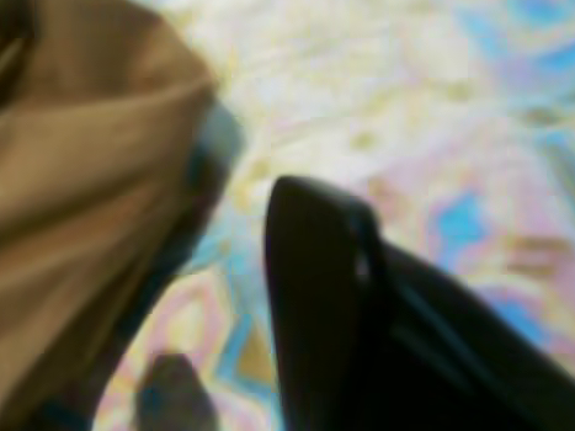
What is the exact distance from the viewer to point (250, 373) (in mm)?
208

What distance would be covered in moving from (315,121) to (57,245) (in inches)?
3.80

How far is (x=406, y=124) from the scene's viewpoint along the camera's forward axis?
230 millimetres

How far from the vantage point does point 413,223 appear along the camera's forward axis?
221mm

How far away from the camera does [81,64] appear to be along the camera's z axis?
0.21 m

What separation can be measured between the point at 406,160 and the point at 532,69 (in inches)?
1.86

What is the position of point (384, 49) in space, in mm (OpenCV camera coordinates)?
(29, -54, 238)

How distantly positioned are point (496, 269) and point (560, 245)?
1.9cm

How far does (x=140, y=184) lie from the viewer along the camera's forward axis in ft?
0.61

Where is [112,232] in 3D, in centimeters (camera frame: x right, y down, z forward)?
(-4.8, 0.4, 18.0)

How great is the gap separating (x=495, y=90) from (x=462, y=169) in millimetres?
28

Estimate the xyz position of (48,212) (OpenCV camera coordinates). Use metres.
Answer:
(-0.065, -0.001, 0.176)

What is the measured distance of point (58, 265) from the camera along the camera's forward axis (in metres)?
0.17

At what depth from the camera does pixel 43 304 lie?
0.17 meters

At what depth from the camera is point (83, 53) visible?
0.21 meters

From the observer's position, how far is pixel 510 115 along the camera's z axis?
23.1 centimetres
